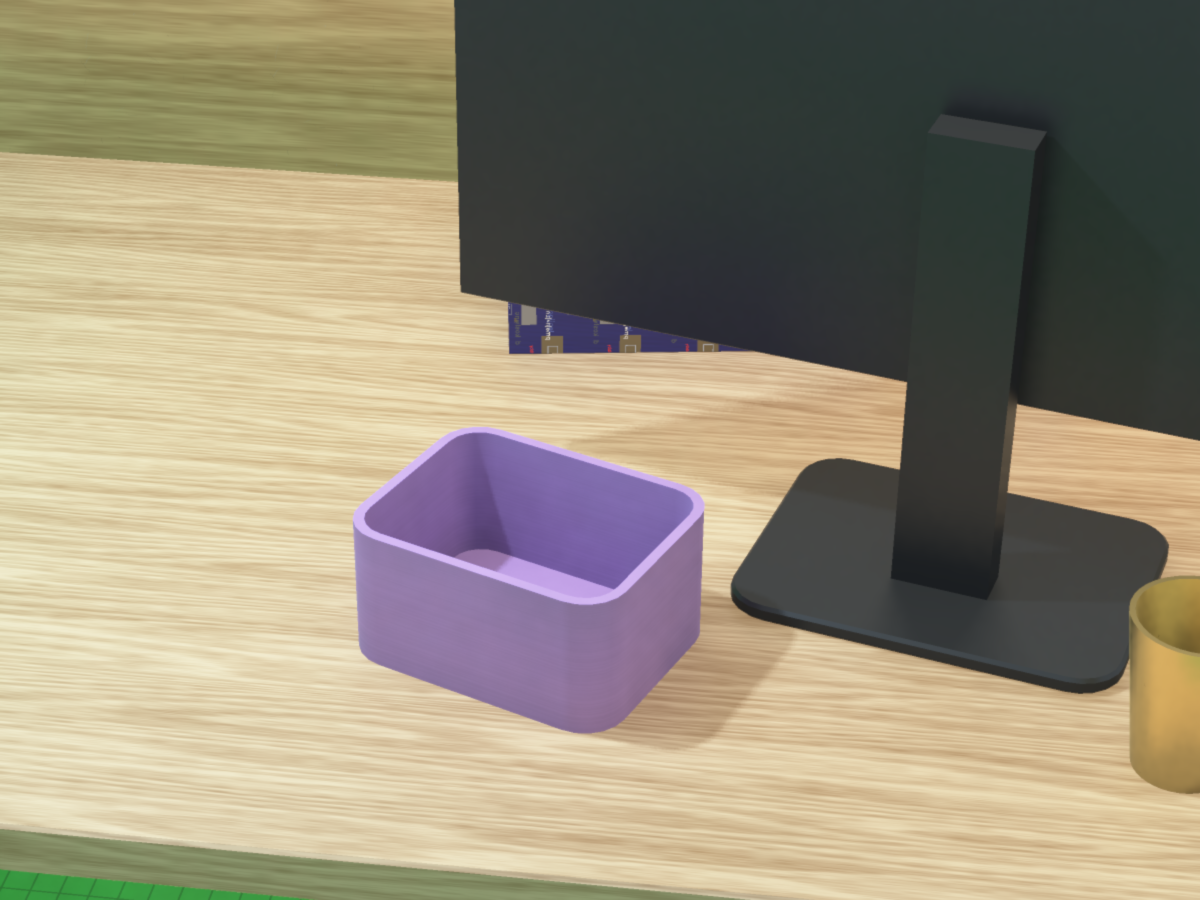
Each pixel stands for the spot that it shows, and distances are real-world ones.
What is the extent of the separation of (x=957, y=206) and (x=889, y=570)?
0.234 metres

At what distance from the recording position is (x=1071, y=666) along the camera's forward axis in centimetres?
134.6

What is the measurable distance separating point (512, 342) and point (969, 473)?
1.277 feet

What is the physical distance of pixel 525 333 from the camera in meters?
1.643

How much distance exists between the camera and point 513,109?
4.568 feet

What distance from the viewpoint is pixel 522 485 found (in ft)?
4.642

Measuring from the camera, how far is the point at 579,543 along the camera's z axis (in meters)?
1.413

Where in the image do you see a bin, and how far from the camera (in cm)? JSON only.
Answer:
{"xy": [542, 542], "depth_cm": 142.7}

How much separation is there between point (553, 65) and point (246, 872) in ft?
1.501

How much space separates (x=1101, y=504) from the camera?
59.14 inches

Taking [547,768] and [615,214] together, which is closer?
[547,768]

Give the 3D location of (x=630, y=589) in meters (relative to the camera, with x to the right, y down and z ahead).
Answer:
(0.015, 0.070, 1.281)

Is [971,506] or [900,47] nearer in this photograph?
[900,47]

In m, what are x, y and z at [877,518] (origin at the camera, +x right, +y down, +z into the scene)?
(0.160, 0.040, 1.468)

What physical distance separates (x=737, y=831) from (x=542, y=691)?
0.131m

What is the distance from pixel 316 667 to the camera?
1.356 m

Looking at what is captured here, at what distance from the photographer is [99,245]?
70.04 inches

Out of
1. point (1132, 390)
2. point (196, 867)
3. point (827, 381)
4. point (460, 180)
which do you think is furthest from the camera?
point (827, 381)
